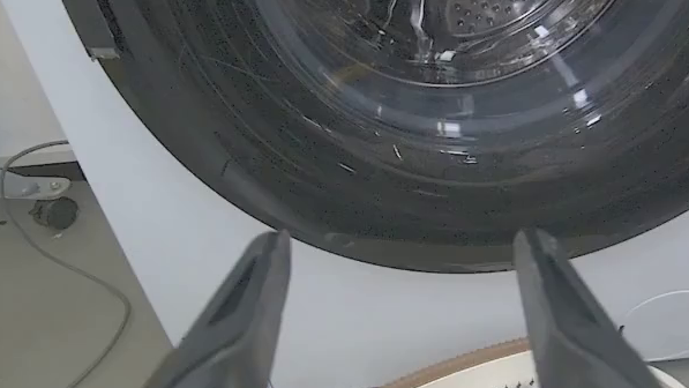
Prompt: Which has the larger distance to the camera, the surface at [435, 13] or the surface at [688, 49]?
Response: surface at [435, 13]

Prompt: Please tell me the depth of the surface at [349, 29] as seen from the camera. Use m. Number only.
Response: 0.406

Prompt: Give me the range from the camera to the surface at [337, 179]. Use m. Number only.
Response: 0.413

